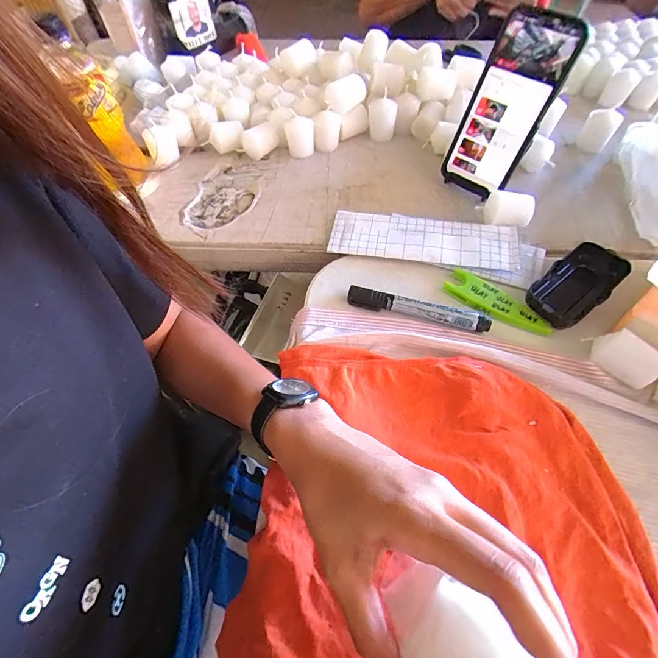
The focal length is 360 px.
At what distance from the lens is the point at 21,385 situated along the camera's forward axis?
16.7cm

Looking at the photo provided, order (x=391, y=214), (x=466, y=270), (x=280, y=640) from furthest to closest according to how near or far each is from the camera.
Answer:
(x=391, y=214)
(x=466, y=270)
(x=280, y=640)

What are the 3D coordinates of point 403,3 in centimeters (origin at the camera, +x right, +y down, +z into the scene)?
(19.6, -86.3, 95.4)

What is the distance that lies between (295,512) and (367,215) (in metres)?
0.32

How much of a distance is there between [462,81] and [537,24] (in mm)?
152

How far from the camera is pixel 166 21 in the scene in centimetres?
60.4

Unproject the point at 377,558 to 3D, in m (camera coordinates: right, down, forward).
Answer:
(0.024, 0.112, 0.175)

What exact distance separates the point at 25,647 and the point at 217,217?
39.6 cm

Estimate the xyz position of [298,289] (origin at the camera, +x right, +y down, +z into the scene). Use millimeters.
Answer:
(-83, -108, 991)

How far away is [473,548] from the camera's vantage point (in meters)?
0.14

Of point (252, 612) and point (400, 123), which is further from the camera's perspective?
point (400, 123)

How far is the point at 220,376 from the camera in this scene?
0.28m

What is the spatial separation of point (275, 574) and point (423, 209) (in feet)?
1.30

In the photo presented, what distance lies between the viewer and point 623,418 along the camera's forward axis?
0.30 metres

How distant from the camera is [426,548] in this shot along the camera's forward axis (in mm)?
151

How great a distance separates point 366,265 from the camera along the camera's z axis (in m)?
0.39

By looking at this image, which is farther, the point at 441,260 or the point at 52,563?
the point at 441,260

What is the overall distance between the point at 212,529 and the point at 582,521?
332 mm

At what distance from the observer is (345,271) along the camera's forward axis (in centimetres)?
38.8

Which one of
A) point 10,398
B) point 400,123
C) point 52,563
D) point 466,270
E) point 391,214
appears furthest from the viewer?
point 400,123

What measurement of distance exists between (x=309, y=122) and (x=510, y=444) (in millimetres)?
440

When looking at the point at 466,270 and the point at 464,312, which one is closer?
the point at 464,312

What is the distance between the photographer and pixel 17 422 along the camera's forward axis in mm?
164
